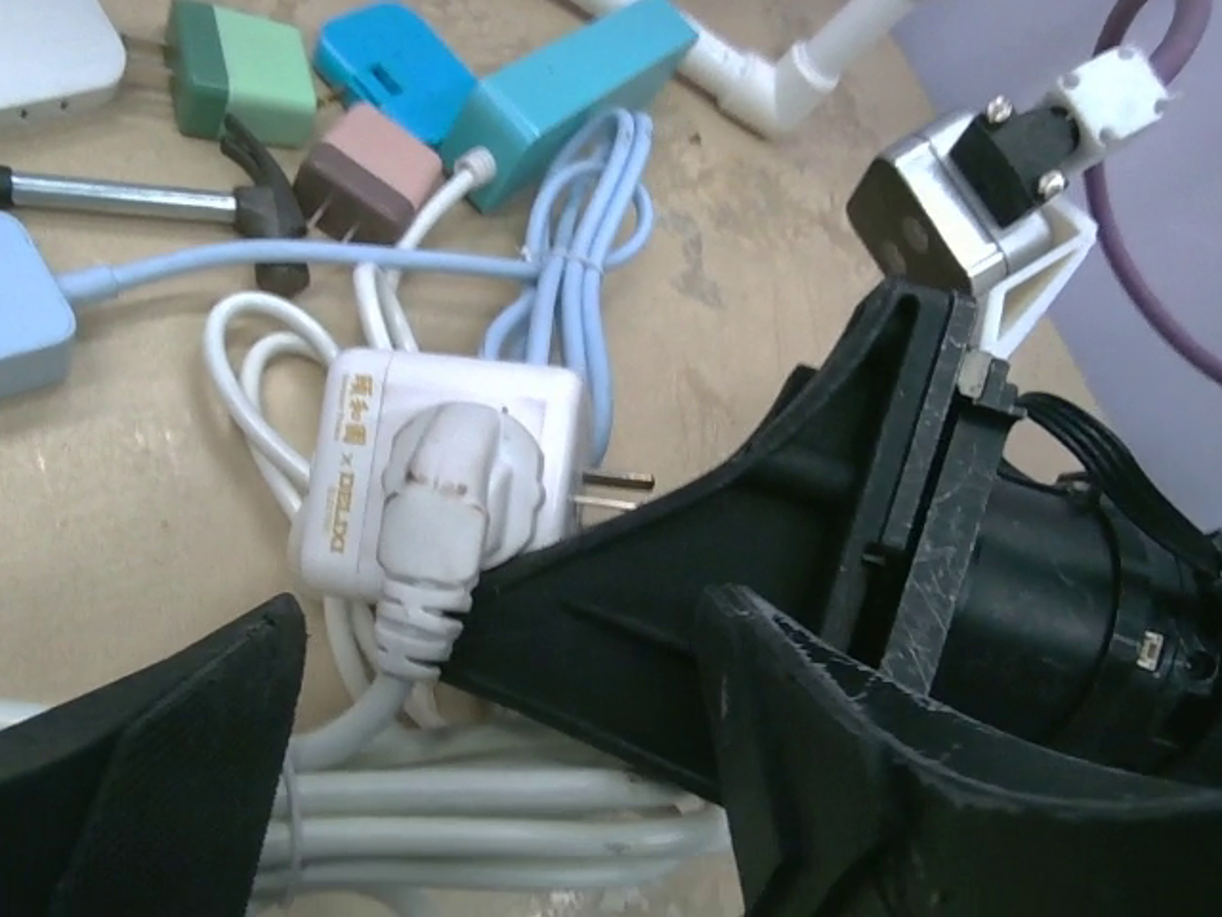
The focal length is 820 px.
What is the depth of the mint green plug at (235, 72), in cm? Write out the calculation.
Physical span ≈ 4.6 cm
Endpoints: (171, 66), (312, 81)
Span in pixels = √((312 - 171)² + (81 - 66)²) = 142 px
Depth = focal length × physical span / span in pixels = 820 × 4.6 / 142 = 26.6 cm
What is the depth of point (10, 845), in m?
0.06
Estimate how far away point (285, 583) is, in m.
0.25
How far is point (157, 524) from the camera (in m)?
0.24
